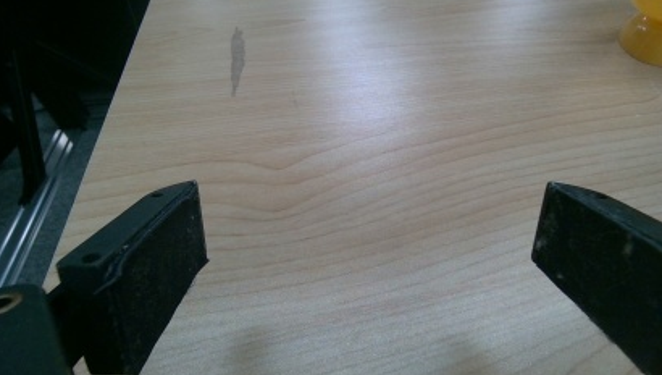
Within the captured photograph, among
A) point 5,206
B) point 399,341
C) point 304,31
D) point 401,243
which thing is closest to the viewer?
point 399,341

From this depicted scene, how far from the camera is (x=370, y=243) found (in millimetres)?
162

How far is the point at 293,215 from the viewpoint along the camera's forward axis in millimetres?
174

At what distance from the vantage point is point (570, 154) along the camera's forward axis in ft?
0.63

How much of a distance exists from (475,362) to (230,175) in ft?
0.48

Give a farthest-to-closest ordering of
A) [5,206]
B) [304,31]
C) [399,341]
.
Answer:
1. [5,206]
2. [304,31]
3. [399,341]

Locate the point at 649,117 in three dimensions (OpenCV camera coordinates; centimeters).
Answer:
(19.3, -4.3, 21.0)

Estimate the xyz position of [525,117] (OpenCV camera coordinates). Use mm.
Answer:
(121, -44, 216)

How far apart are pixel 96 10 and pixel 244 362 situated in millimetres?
1203

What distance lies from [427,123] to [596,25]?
0.650 feet

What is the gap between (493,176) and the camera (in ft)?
0.61

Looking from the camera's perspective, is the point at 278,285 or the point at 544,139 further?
the point at 544,139

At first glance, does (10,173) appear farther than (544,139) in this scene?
Yes

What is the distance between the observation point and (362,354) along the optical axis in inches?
5.12

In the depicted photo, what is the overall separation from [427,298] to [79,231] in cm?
16.8

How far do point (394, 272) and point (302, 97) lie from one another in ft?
0.45

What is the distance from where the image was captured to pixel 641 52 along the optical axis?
0.25 metres

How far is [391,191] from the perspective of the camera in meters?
0.18

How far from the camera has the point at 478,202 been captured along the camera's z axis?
0.17 meters

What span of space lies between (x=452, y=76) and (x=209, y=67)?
0.18m

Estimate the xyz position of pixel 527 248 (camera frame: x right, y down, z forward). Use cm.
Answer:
(8.8, 2.7, 15.6)

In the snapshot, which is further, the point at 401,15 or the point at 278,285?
the point at 401,15

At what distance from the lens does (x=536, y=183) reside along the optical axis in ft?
0.59
